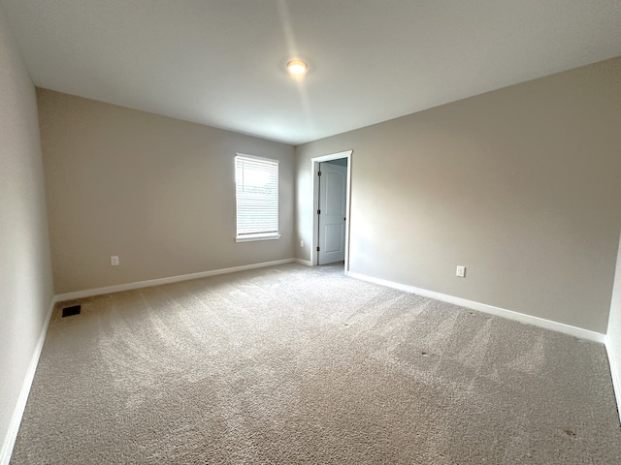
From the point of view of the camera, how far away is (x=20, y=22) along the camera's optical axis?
5.76ft

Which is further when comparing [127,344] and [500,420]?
[127,344]

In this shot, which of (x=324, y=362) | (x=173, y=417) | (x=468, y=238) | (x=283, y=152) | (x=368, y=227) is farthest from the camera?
(x=283, y=152)

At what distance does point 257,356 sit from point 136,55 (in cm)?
265

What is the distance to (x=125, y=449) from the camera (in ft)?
3.94

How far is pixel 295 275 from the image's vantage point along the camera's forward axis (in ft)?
14.1

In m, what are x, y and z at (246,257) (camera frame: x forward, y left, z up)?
(4.61, 1.15, -0.45)

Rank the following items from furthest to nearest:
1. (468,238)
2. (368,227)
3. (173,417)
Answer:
1. (368,227)
2. (468,238)
3. (173,417)

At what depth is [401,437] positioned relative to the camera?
50.4 inches

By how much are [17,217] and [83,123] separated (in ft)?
6.15

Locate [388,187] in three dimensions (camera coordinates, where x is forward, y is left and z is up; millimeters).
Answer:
(3688, -1128, 652)

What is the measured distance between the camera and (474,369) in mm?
1850

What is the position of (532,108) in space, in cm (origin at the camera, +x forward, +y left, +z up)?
(245, -213, 120)

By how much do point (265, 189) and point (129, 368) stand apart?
3449 mm

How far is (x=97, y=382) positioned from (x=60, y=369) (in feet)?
1.22

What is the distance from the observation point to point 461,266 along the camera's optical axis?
3.02 meters

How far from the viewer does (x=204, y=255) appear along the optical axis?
13.4 feet

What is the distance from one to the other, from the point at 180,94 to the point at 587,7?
3.39 metres

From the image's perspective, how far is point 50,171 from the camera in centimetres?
284

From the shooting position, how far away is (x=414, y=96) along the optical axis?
9.29ft

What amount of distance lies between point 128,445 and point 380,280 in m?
3.28

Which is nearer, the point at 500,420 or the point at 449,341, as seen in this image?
the point at 500,420

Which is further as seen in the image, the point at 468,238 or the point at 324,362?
the point at 468,238
